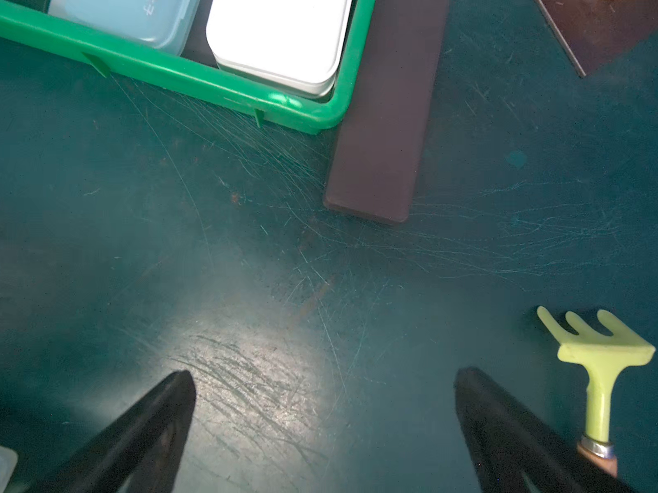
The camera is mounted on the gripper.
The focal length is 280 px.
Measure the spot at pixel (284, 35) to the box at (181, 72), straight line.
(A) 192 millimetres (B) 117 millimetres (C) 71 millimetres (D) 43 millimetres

C

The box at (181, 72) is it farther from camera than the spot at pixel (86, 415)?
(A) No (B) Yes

A

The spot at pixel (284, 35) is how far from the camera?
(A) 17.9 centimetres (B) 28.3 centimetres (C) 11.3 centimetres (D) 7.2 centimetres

A

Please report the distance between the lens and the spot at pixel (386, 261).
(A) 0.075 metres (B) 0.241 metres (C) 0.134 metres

B

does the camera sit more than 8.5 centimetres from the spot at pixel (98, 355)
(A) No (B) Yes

B

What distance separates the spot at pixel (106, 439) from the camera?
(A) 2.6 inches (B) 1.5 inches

A

